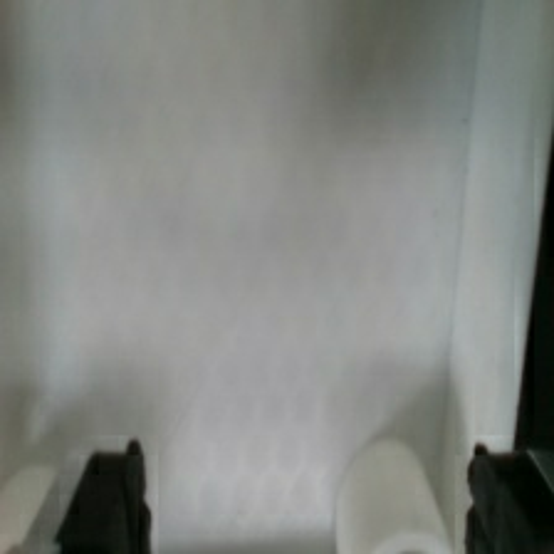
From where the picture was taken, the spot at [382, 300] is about 13.0cm away.
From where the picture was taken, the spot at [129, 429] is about 13.3cm away.
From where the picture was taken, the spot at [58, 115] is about 11.6cm away.
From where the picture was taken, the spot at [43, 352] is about 12.7cm away.
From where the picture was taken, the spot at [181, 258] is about 12.4cm away.
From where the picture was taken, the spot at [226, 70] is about 11.6cm away.
